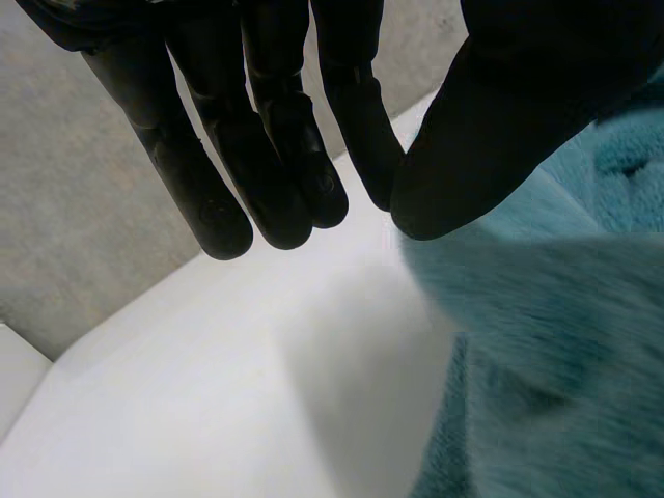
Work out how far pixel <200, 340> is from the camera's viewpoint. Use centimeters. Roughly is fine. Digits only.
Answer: 36
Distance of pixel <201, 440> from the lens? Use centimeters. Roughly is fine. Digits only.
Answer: 24
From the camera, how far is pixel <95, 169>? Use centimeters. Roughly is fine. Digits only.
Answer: 55
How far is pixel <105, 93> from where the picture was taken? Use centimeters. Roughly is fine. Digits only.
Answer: 52
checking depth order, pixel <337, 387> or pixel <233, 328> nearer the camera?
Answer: pixel <337, 387>
